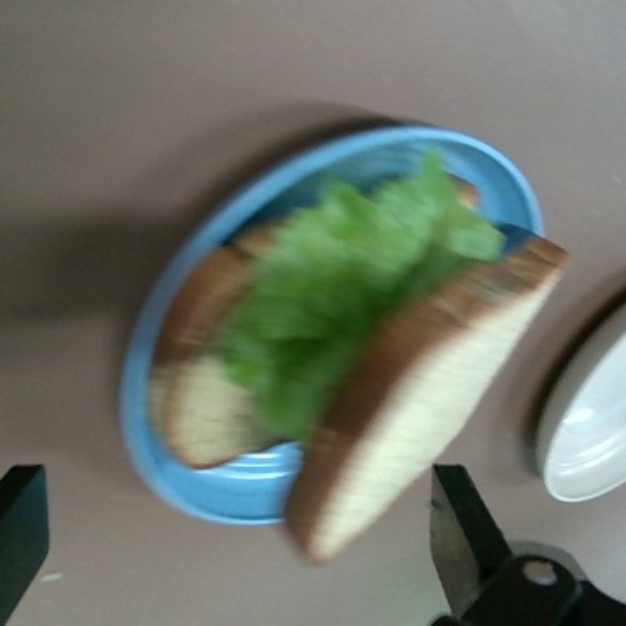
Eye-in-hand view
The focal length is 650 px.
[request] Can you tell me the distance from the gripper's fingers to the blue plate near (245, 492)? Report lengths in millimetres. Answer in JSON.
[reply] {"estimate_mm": 144}
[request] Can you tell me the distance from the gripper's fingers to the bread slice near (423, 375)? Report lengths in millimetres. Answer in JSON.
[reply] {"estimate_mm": 56}
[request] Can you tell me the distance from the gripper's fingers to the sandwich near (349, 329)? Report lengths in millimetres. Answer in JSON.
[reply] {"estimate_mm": 60}
